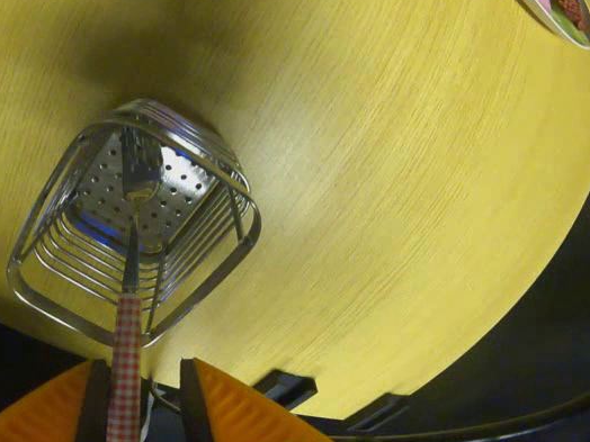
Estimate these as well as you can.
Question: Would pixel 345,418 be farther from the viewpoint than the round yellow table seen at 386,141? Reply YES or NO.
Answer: YES

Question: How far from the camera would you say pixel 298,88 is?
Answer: 0.203 m

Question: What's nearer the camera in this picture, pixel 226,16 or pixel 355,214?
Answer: pixel 226,16

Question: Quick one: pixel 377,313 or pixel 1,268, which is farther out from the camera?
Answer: pixel 377,313

